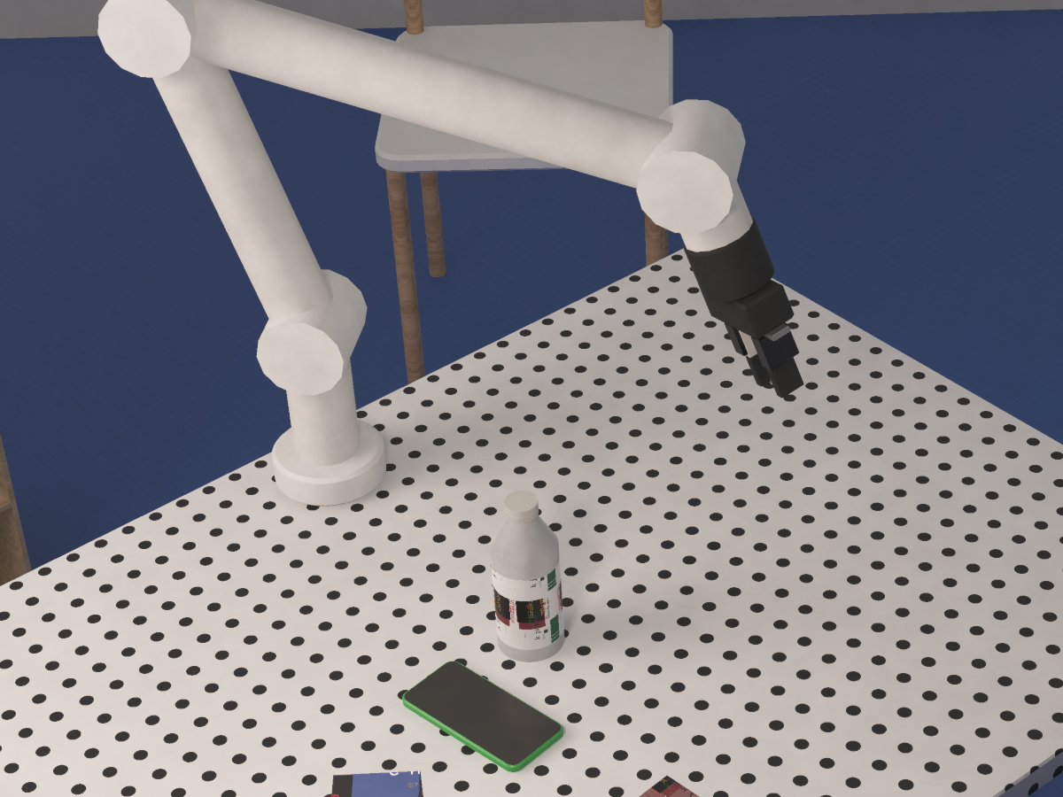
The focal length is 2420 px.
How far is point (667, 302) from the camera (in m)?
2.66
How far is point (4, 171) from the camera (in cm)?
449.6
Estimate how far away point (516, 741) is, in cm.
210.0
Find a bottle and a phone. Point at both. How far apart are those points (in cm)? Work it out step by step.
Bottle: at (526, 582), depth ≈ 213.9 cm
Phone: at (483, 715), depth ≈ 212.9 cm
Difference in the image plane ≈ 12.3 cm
Depth difference = 213.9 - 212.9 = 1.0 cm
Distance = √(difference in the image plane² + depth difference²) = √(12.3² + 1.0²) = 12.3 cm
